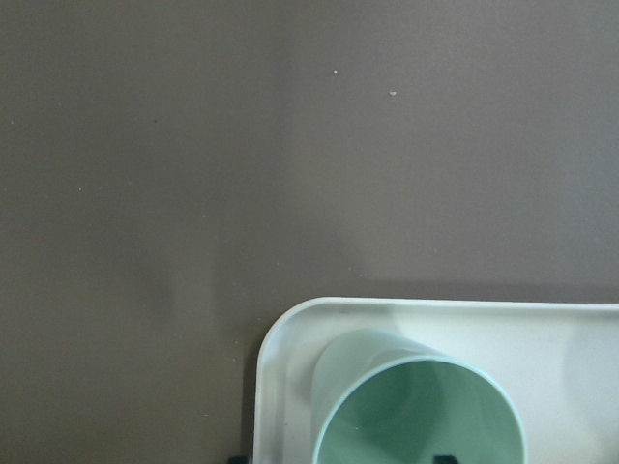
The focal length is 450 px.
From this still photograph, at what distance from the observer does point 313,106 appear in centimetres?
22.8

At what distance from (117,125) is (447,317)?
19.3 cm

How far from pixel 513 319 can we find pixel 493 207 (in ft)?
0.203

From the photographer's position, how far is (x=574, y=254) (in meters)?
0.247

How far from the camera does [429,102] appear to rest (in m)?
0.235

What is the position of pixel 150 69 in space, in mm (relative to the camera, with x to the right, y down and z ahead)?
(-77, -80, 218)

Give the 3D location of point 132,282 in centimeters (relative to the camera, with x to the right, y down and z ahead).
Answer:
(-8.7, 2.4, 22.1)

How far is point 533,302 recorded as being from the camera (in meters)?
0.246

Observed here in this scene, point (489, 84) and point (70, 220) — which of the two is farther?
point (489, 84)

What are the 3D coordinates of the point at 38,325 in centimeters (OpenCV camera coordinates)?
(-13.1, 4.4, 21.6)

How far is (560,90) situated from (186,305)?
228 mm

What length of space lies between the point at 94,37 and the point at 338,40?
0.118 meters

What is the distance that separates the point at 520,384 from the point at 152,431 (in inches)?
7.72

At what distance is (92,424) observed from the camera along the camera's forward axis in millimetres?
221

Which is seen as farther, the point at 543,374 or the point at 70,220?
the point at 543,374

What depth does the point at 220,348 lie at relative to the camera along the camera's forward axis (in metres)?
0.227

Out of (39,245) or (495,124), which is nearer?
(39,245)

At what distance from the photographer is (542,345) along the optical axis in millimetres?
246

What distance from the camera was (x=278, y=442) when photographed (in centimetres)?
23.1

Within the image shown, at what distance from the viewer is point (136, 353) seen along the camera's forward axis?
0.222 meters

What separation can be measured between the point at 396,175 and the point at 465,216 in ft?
0.143
